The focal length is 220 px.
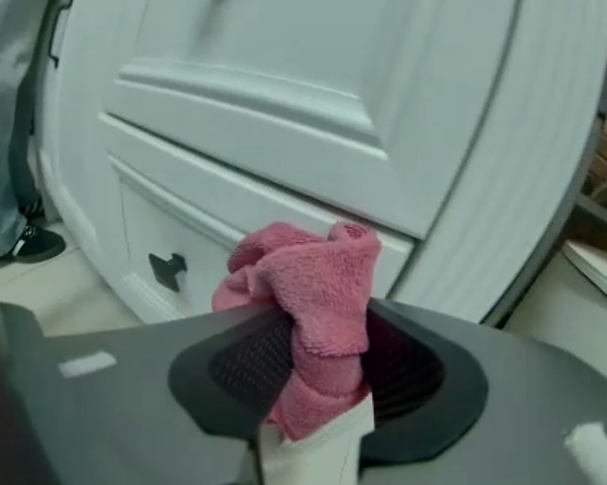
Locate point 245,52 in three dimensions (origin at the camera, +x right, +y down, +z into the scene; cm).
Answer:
(-3.3, -9.5, 8.5)

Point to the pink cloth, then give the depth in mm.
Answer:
(306, 309), 92 mm

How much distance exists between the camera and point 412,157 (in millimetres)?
76

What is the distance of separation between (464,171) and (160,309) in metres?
0.303

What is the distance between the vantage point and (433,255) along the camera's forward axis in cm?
9.2

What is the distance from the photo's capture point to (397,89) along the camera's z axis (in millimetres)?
66

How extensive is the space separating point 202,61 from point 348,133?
101 mm

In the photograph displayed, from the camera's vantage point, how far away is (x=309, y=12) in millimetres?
64

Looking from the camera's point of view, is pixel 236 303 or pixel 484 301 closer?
pixel 484 301

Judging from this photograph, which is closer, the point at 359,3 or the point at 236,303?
the point at 359,3

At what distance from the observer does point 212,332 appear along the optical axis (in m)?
0.074

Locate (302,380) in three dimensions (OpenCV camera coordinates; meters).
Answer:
(-0.002, 0.066, 0.100)

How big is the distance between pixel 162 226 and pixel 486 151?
217 millimetres

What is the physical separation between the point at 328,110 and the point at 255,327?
91 mm

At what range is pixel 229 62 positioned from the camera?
0.298 feet

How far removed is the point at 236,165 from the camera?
11.2 cm

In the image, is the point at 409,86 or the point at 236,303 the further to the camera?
the point at 236,303

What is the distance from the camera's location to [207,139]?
0.362 ft
